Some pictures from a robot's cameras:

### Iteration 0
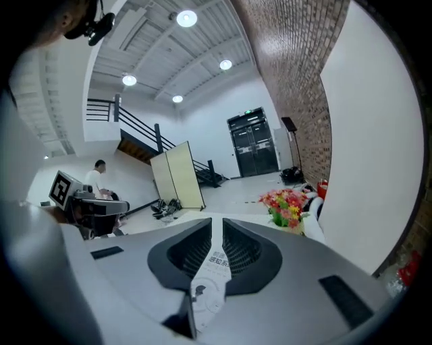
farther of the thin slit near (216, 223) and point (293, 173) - Point (293, 173)

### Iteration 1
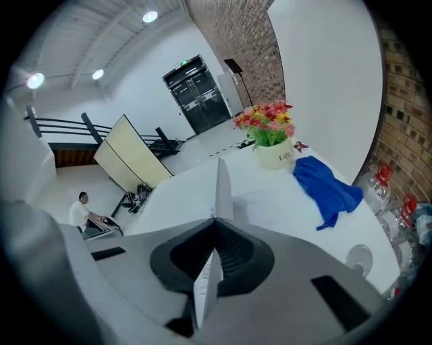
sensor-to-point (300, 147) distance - 0.7 feet
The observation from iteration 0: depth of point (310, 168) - 5.8 feet

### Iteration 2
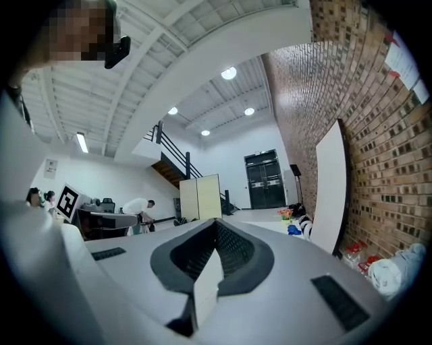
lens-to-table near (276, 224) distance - 3.2 feet
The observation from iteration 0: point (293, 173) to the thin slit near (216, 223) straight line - 9.9 feet
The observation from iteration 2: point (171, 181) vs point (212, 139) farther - Point (212, 139)
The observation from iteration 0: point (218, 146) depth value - 18.3 feet
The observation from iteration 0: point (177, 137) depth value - 19.0 feet
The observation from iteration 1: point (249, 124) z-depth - 0.8 feet
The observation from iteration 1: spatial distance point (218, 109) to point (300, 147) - 16.4 feet
